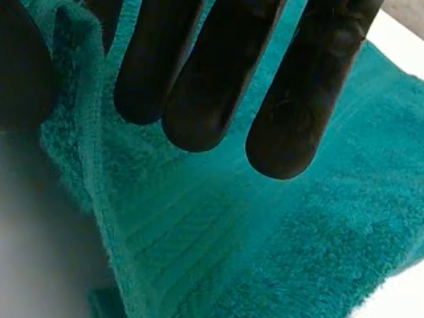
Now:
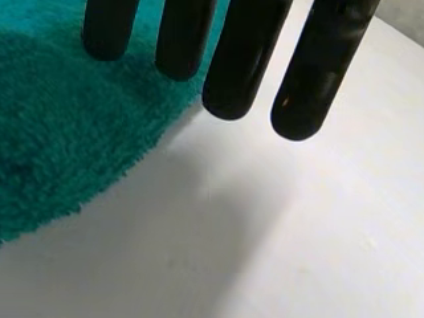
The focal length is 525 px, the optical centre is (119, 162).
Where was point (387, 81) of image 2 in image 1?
out of view
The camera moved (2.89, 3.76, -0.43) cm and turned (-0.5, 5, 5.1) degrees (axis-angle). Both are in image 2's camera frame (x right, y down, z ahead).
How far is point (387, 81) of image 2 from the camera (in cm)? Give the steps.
In image 1: out of view, so can't triangulate
Depth ≈ 46.6 cm
